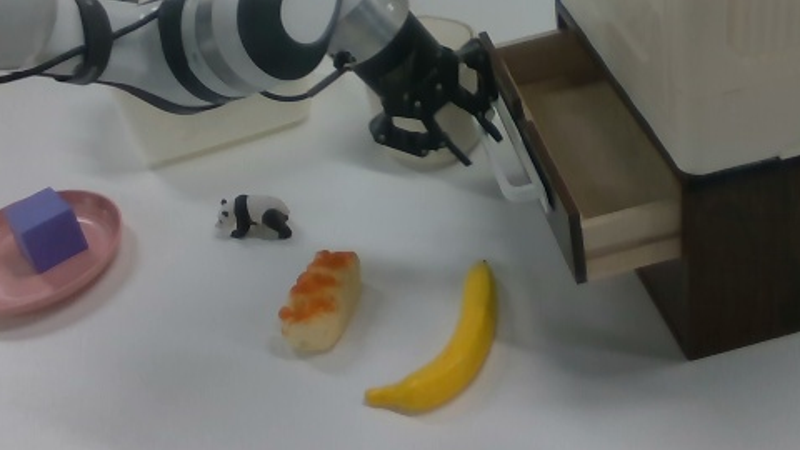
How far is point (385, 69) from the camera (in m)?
0.876
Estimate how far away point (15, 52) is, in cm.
59.7
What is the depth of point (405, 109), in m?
0.933
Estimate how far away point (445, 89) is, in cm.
92.4
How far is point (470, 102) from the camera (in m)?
0.944
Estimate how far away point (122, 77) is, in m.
0.780
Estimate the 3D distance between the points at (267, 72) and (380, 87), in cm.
16.4
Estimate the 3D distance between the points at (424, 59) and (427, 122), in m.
0.077
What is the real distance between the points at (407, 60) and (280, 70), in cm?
15.6
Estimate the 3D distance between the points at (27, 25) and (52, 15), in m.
0.024
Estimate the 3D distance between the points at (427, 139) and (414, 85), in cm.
9.1
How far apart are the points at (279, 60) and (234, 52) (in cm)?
3.3
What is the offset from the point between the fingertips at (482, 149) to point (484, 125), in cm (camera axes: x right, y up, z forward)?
0.1, 2.4, -2.7
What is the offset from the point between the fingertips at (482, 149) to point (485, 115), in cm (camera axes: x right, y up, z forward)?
0.2, 3.3, -2.8
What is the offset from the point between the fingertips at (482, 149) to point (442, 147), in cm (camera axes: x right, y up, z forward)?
-3.9, 0.3, -2.9
